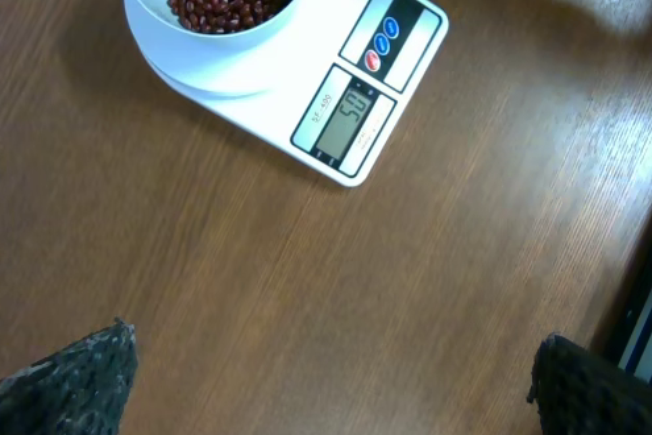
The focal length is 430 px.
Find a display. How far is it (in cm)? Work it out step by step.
Position in the image: (354, 106)
Edges: (327, 153), (361, 93)
Span in pixels = sqrt((361 - 327)^2 + (153 - 93)^2) = 69 px
True span: about 5.1 cm
Distance from the camera = focal length * true span / span in pixels = 430 * 5.1 / 69 = 31.8 cm
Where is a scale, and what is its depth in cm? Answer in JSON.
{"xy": [312, 88], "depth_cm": 31.3}
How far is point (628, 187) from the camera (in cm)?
33.8
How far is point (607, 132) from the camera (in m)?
0.34
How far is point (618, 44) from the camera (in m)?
0.34
